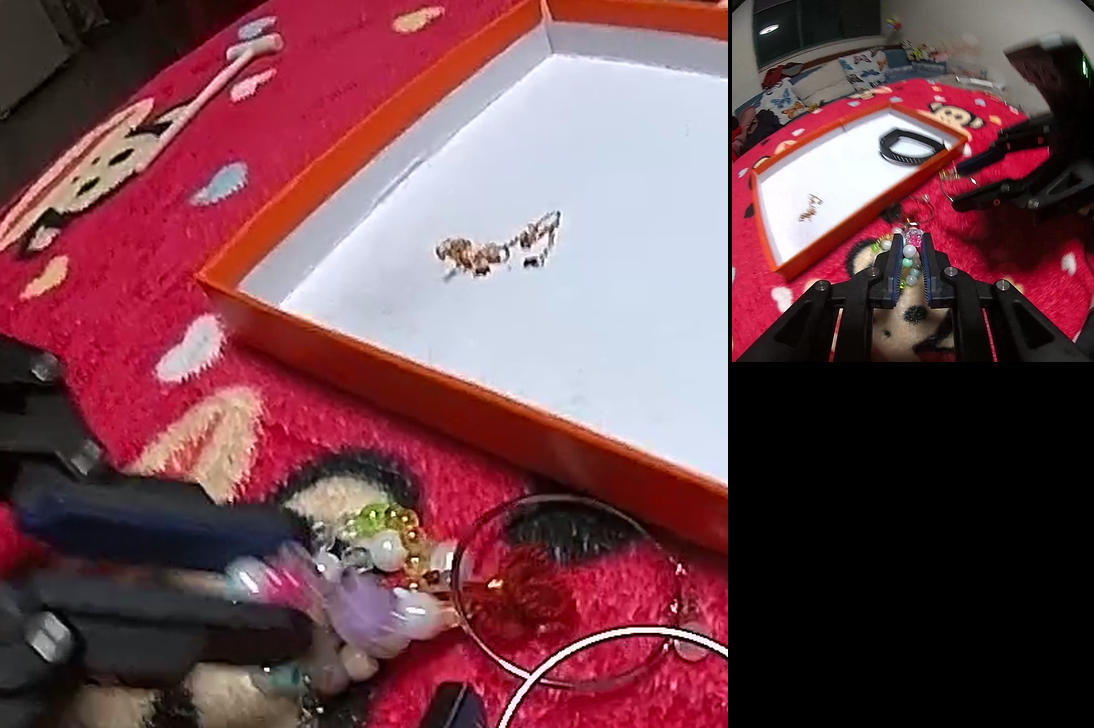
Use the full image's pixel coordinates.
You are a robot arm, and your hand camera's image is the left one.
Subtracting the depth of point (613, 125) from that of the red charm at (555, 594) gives -0.12 m.
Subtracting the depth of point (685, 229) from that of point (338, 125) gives 0.15 m.
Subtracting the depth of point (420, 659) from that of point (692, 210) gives 0.06 m.
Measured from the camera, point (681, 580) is 0.16 m away.
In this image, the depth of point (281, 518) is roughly 0.16 m.
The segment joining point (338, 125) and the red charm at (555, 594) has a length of 0.27 m.
